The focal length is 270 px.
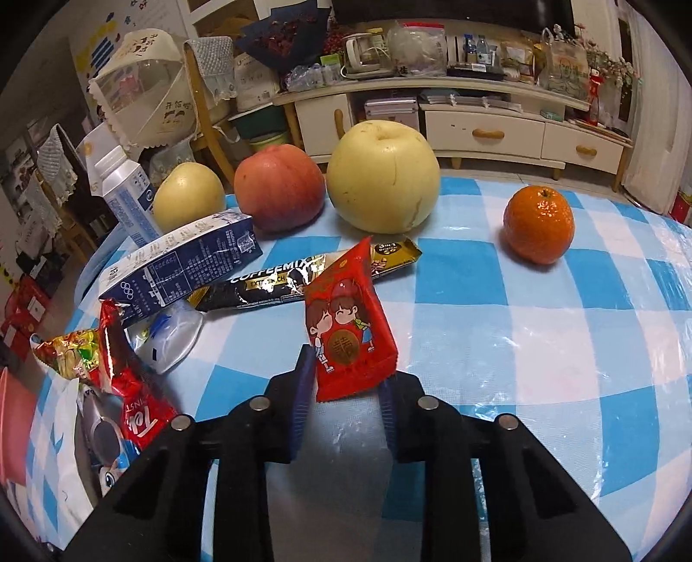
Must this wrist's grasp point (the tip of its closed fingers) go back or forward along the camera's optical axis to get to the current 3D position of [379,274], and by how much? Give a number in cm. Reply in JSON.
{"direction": "forward", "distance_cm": 2.7}

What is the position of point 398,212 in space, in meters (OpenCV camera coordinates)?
(0.031, -0.045, 0.157)

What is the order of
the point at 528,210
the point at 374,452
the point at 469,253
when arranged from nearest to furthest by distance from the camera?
1. the point at 374,452
2. the point at 528,210
3. the point at 469,253

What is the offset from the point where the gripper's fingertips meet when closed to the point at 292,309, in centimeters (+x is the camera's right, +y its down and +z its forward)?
(-3.5, -2.2, 3.2)

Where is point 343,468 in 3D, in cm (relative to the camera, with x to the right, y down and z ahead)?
(-0.2, 8.0, 9.8)

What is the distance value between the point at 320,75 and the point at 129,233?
1.02 meters

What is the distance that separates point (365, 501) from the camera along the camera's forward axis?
0.09 meters

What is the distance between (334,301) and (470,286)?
83mm

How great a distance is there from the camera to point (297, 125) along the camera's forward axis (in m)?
1.06

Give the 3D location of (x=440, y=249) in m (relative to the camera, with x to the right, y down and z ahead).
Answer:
(0.061, -0.024, 0.170)

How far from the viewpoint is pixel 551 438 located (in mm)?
81

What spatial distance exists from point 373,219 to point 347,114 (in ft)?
3.46

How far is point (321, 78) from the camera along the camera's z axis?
85.1 cm

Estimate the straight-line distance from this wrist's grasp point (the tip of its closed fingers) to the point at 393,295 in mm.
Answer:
47

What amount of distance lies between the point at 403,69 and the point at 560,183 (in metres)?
0.88

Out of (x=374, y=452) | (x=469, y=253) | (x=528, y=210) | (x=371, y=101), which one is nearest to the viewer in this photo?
(x=374, y=452)

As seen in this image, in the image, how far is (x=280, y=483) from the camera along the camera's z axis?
96 millimetres

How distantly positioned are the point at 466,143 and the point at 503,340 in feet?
3.65

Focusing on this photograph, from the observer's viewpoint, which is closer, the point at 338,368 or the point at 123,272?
the point at 338,368

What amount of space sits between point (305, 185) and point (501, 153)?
1.13 m

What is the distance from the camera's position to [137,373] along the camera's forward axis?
99 millimetres

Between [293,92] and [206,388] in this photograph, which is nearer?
[206,388]

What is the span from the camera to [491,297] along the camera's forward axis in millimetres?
138

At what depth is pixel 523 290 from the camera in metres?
0.14

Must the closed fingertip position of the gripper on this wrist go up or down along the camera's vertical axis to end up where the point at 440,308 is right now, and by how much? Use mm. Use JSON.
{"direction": "up", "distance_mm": 24}

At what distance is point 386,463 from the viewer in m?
0.10
